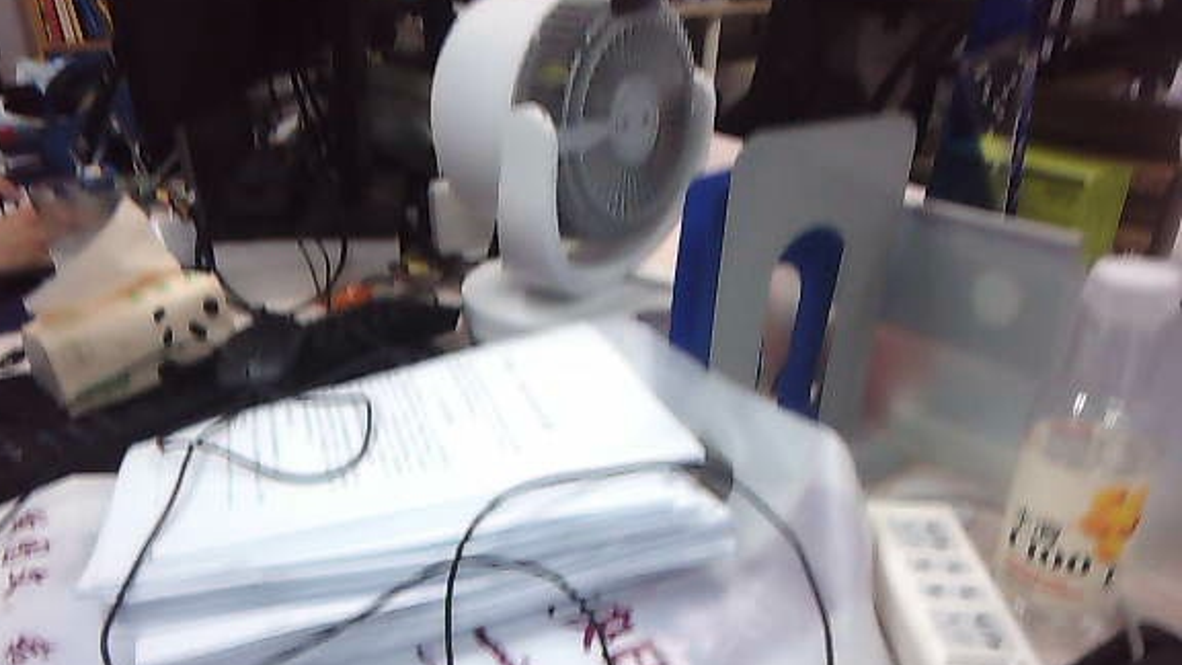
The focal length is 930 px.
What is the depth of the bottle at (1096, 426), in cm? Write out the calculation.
True size ≈ 19.1 cm
Edge pixels: (1045, 620), (1141, 259)
Size in the image = sqrt((1141 - 1045)^2 + (620 - 259)^2) = 374 px
Depth = focal length * true size / size in the image = 930 * 19.1 / 374 = 47.5 cm
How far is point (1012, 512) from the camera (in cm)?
50.7
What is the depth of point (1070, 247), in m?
0.546
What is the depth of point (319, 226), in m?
0.936
